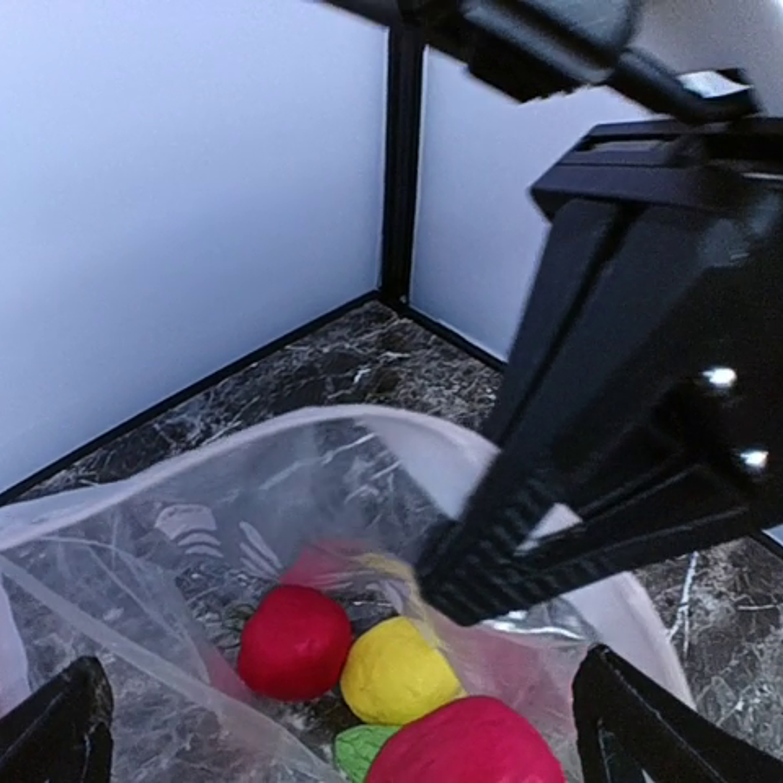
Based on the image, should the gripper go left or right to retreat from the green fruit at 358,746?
left

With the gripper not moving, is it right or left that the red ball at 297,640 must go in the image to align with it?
right

